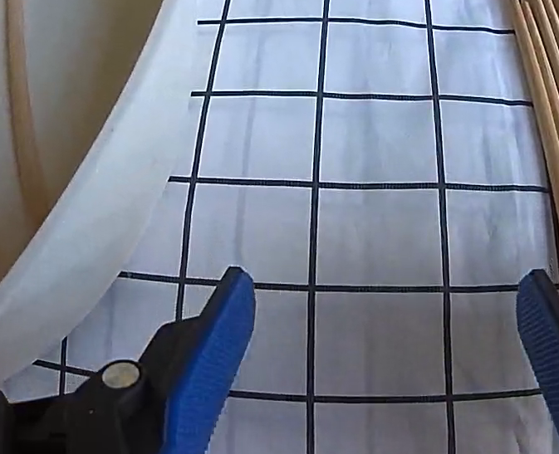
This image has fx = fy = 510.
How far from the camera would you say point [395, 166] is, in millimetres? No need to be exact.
Approx. 189 mm

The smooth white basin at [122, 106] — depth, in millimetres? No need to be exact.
Approx. 115 mm

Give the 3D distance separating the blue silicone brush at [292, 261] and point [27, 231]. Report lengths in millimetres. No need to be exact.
Can't see any blue silicone brush

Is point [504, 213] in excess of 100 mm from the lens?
Yes

